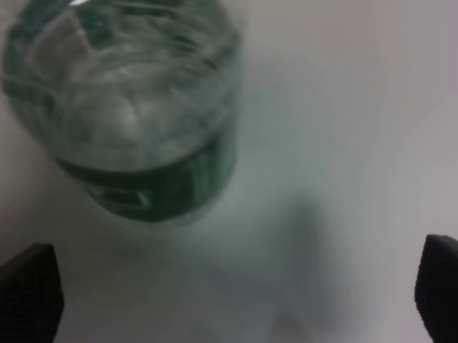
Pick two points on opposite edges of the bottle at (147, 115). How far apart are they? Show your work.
Real size ≈ 9.0 cm
Opposite edges: (16, 115), (238, 115)
Size in pixels = 238 − 16 = 222 px
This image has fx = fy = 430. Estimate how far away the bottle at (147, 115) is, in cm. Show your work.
Distance from the camera = focal length × real size ÷ size in pixels = 430 × 9.0 ÷ 222 = 17.4 cm
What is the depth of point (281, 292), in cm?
15.4
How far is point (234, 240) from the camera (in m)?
0.160
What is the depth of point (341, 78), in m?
0.192
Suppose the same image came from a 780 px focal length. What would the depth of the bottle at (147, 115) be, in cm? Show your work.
Distance from the camera = focal length × real size ÷ size in pixels = 780 × 9.0 ÷ 222 = 31.6 cm
